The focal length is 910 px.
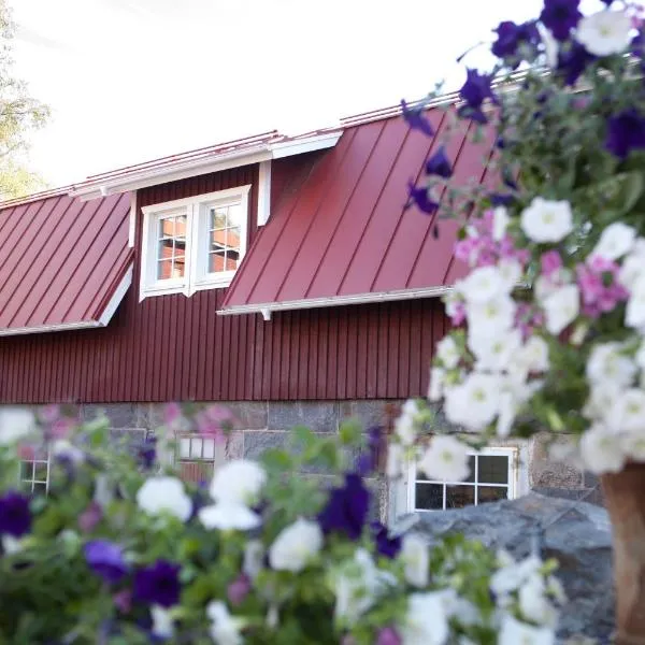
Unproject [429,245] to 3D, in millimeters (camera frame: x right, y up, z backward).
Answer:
(879, 632, -7496)

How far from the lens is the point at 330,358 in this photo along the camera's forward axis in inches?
324

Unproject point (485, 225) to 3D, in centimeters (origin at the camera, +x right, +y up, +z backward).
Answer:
(43, 25, -239)

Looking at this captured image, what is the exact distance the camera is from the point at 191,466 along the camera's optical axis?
8.33 m

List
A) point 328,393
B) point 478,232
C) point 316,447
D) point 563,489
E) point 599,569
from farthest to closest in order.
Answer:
1. point 328,393
2. point 563,489
3. point 599,569
4. point 478,232
5. point 316,447

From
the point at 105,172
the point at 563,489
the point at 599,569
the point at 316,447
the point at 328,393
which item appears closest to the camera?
the point at 316,447

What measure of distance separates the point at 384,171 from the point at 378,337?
1596mm

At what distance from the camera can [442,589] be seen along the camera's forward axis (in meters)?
1.98

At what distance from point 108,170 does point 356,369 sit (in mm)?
4511

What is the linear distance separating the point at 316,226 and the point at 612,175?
20.8ft

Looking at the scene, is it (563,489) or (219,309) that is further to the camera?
(219,309)

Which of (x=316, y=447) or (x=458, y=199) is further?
(x=458, y=199)

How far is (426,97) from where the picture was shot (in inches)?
108

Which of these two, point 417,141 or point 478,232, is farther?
point 417,141

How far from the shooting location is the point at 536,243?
2236 mm

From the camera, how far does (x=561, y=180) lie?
224 centimetres

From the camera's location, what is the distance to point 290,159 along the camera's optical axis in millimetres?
9273

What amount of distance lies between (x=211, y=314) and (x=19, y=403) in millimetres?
3445

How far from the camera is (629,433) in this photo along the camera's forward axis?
176cm

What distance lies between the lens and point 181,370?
9469 mm

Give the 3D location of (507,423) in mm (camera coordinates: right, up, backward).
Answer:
(391, -212, -1925)

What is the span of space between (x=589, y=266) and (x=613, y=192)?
29cm

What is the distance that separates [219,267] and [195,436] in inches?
71.4
